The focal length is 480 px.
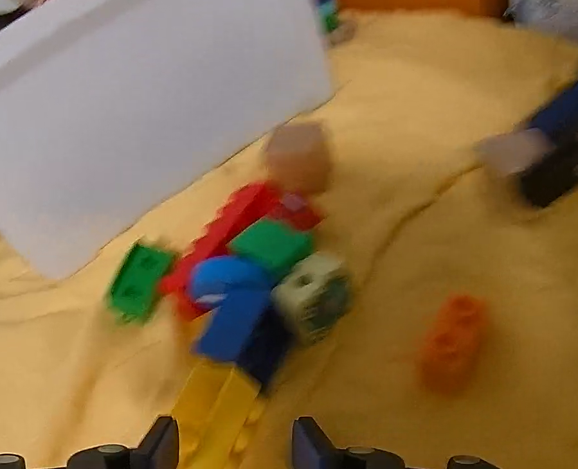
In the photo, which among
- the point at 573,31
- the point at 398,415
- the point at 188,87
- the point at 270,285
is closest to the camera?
the point at 398,415

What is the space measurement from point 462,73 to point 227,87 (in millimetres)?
159

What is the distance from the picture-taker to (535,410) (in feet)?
0.471

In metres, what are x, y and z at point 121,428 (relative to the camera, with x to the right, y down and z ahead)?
(-0.069, 0.079, 0.177)

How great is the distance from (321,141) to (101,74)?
122 mm

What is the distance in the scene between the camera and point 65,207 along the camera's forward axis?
0.832 ft

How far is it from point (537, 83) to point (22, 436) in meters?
0.359

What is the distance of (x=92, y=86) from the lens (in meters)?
0.233

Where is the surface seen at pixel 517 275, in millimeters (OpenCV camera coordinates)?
(96, 13, 185)

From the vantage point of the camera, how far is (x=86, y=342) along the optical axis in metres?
0.214

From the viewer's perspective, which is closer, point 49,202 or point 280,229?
point 280,229

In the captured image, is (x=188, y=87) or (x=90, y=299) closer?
(x=90, y=299)

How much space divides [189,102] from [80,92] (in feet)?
0.219

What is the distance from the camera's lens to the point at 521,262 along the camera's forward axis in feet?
0.621

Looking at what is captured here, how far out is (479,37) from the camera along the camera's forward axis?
339 mm

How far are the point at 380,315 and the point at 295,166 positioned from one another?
0.099m

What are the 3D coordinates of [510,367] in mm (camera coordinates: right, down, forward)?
(83, 45, 158)

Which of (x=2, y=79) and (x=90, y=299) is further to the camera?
(x=90, y=299)

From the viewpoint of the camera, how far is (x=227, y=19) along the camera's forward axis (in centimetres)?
26.2

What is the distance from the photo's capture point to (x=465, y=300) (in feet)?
0.552

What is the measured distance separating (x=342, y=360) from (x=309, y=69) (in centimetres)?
21.0

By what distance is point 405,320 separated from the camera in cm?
18.7

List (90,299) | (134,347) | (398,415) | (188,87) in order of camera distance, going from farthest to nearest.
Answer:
(188,87)
(90,299)
(134,347)
(398,415)
